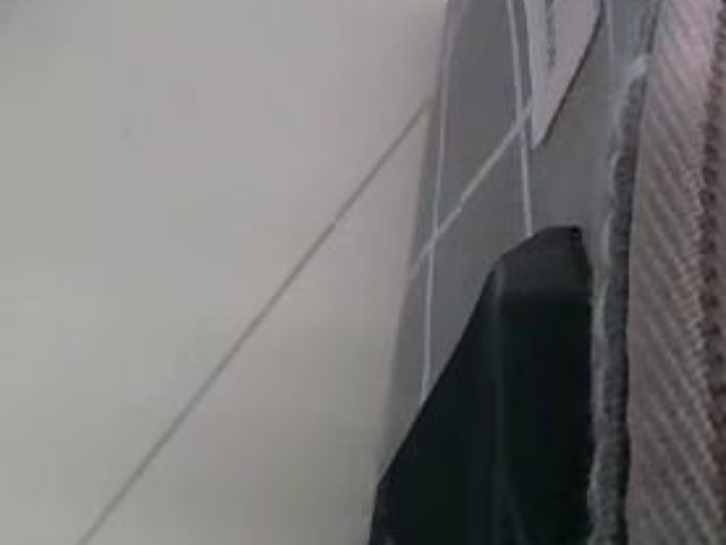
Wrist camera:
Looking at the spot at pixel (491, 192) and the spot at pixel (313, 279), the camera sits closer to the spot at pixel (491, 192).
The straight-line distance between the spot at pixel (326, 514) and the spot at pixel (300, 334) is 4.7 centimeters.
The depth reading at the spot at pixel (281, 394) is 20.8 centimeters.
